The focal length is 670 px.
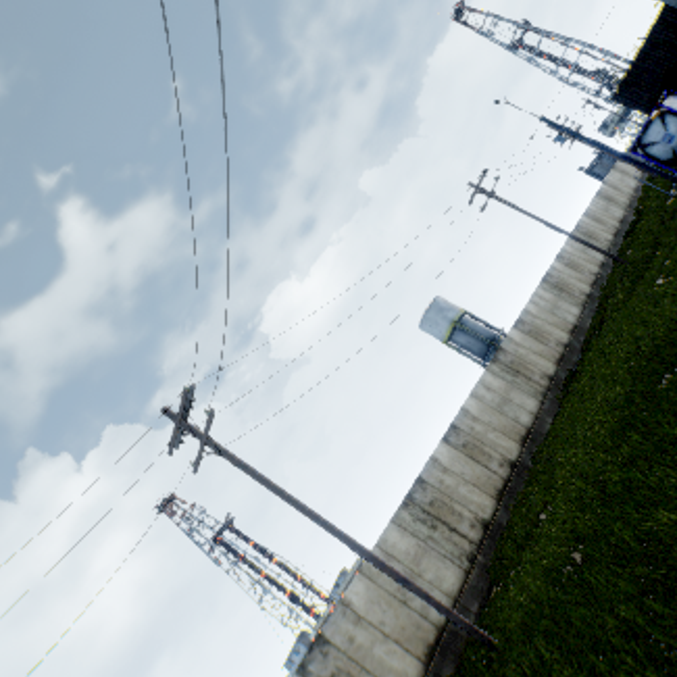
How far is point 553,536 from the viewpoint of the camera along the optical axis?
15225mm

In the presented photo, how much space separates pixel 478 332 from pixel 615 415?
53.0m

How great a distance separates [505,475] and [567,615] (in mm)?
15212

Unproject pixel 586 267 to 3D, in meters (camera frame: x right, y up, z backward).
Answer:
(16.62, 4.95, -44.42)

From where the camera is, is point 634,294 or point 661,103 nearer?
point 634,294

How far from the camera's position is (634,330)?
20871 mm

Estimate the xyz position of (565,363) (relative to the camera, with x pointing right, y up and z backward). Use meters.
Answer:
(11.47, -1.08, -33.95)

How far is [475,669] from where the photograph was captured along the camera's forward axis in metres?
15.8

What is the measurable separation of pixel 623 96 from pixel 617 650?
4867 cm

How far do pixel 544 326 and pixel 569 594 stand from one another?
26000 millimetres

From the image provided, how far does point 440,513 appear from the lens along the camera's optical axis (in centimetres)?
2375

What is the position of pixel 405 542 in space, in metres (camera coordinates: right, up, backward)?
(2.17, -6.46, -22.33)

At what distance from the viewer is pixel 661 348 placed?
1581 centimetres

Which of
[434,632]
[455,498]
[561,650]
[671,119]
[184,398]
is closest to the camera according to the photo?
[561,650]

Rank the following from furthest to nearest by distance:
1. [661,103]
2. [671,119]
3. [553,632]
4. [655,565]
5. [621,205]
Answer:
1. [621,205]
2. [661,103]
3. [671,119]
4. [553,632]
5. [655,565]

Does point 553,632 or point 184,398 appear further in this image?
point 184,398

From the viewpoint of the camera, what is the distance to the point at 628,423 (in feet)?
46.5

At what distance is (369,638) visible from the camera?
1944cm

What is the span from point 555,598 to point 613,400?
6.86 metres

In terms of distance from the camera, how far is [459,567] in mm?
22254

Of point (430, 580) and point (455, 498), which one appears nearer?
point (430, 580)

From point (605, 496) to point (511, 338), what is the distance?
2133cm

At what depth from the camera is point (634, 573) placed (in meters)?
9.95
